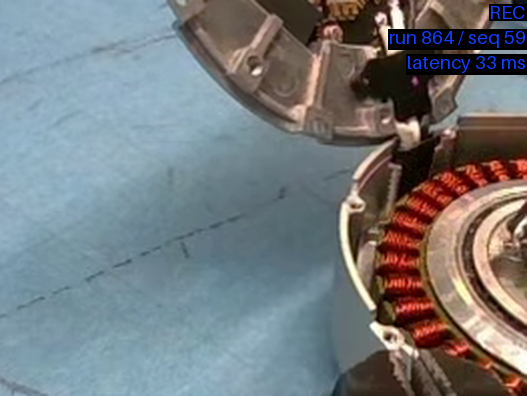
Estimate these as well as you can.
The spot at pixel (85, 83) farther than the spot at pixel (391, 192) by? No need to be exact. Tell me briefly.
Looks like 7 centimetres.
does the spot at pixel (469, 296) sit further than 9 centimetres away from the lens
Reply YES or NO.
YES
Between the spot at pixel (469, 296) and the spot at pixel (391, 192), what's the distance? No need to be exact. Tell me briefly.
Looks like 4 centimetres.
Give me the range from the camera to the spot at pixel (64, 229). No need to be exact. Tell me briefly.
Roughly 19 centimetres from the viewpoint.
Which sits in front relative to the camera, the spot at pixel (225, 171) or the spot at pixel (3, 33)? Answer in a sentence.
Pretty sure it's the spot at pixel (225, 171).
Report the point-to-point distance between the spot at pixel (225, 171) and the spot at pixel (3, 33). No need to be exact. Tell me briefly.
Around 10 centimetres.
